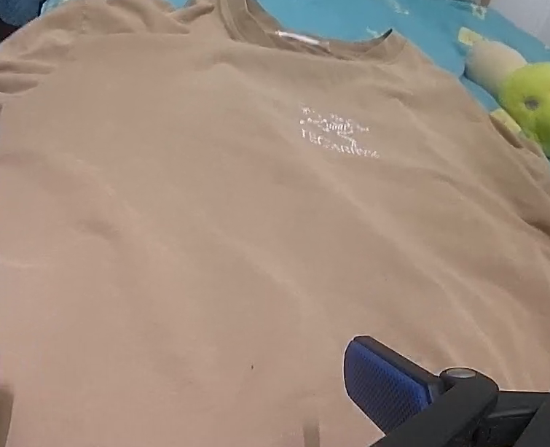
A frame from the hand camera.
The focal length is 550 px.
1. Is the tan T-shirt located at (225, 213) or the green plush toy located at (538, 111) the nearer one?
The tan T-shirt.
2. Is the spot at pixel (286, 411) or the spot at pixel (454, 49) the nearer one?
The spot at pixel (286, 411).
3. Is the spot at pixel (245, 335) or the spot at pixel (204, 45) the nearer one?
The spot at pixel (245, 335).
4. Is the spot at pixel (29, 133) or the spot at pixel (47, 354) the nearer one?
The spot at pixel (47, 354).
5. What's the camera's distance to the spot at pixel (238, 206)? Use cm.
~29.2 centimetres.
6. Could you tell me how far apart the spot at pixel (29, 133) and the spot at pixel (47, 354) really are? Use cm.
~16.0 centimetres.
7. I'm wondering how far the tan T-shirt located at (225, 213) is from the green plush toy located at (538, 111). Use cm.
~46.6 centimetres.
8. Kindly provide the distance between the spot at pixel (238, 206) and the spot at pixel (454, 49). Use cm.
~60.3 centimetres.
